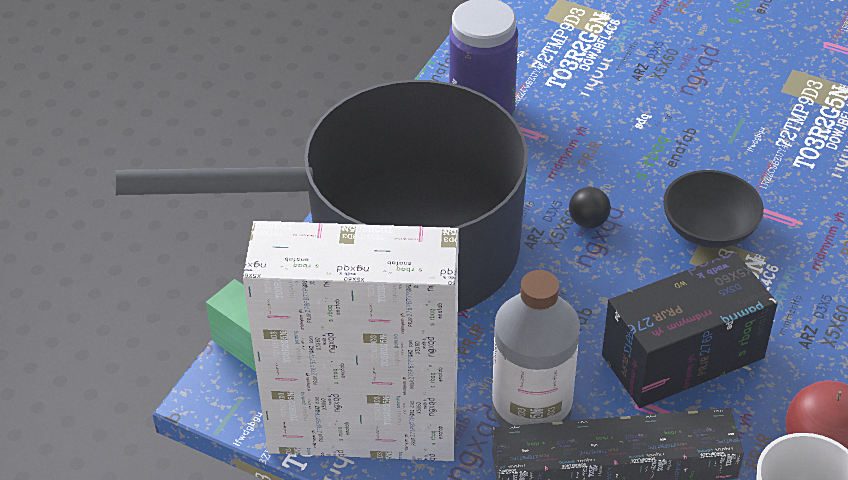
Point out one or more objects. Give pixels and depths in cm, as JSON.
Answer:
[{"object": "pot", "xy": [398, 173], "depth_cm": 153.0}, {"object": "jar", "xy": [485, 50], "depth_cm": 149.7}]

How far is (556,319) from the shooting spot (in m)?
1.23

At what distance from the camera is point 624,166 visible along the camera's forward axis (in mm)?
1539

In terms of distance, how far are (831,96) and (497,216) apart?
460 mm

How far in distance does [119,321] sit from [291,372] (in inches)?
40.63

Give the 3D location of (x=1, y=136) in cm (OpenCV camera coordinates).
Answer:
(-67.2, -16.5, 246.7)

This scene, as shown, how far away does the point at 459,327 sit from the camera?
1400 millimetres

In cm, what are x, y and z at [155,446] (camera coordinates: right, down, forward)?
(-35.5, 27.3, 205.5)

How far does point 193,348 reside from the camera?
2.17m

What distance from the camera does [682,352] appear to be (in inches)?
51.30

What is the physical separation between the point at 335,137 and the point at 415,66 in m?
1.14

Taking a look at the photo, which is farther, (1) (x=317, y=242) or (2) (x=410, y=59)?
(2) (x=410, y=59)

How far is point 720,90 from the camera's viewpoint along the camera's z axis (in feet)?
5.30

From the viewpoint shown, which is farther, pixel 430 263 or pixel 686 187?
pixel 686 187

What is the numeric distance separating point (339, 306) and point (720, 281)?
0.36 metres

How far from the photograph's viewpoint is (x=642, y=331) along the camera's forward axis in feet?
4.25

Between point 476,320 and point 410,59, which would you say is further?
point 410,59

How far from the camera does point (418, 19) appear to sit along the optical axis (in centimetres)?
265.7
